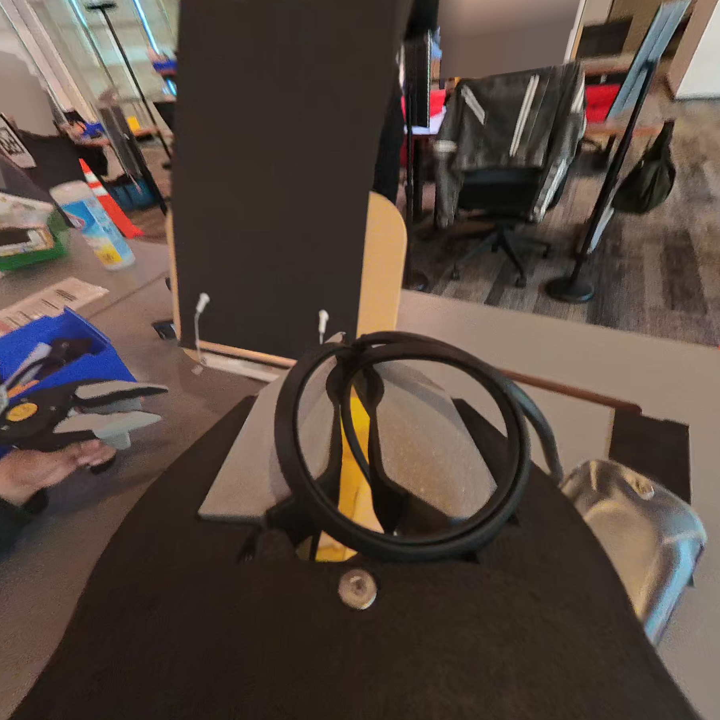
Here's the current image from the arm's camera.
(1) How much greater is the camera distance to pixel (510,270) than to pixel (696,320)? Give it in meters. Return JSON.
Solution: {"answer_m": 0.47}
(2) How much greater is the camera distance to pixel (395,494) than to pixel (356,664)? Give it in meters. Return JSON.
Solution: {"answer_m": 0.03}
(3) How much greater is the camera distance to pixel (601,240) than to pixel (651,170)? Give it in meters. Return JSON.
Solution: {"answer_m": 0.66}
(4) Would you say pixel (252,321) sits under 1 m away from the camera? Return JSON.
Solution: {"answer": true}
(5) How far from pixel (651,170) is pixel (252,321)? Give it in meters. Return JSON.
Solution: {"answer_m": 2.09}
